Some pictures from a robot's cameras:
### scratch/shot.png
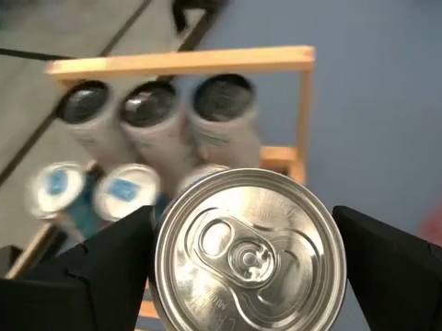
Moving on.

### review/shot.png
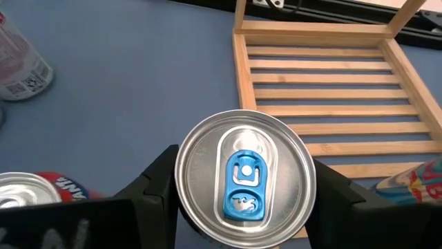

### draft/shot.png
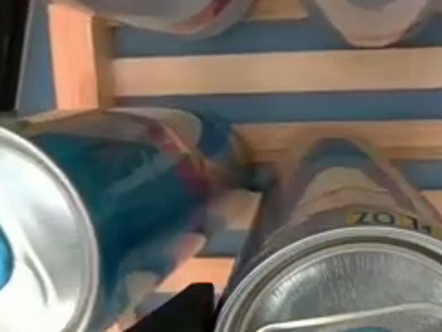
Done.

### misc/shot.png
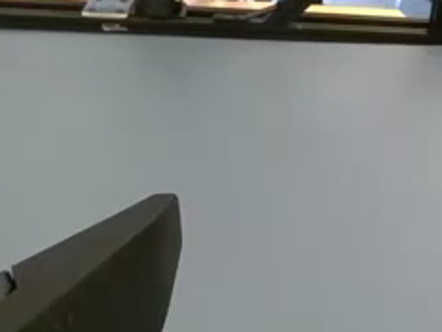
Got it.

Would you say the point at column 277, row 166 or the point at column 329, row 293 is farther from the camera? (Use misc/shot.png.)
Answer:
The point at column 277, row 166.
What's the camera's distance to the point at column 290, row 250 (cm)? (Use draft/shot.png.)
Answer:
Approximately 9.7 centimetres.
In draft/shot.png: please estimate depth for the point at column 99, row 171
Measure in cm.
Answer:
Approximately 12.0 centimetres.
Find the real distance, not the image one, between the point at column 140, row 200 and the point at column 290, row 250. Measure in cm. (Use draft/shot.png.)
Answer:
Approximately 4.2 centimetres.
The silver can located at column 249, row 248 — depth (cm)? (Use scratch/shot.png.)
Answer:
Approximately 9.8 centimetres.
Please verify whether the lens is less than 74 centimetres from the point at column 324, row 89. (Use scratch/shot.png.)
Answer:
Yes.
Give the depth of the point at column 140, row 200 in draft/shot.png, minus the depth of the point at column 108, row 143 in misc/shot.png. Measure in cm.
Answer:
-39.2 centimetres.
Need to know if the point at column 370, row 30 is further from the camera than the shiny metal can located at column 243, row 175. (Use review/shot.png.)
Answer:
Yes.
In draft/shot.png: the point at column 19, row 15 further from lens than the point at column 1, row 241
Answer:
Yes.
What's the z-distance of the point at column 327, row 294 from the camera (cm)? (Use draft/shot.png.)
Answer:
Approximately 9.6 centimetres.
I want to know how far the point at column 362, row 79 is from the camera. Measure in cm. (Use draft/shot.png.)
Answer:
Approximately 23.2 centimetres.
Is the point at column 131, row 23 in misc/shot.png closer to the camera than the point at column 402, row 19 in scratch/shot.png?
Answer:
No.
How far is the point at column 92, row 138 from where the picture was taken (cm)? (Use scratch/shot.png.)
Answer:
Approximately 27.1 centimetres.
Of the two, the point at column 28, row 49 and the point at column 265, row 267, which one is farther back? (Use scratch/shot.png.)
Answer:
The point at column 28, row 49.
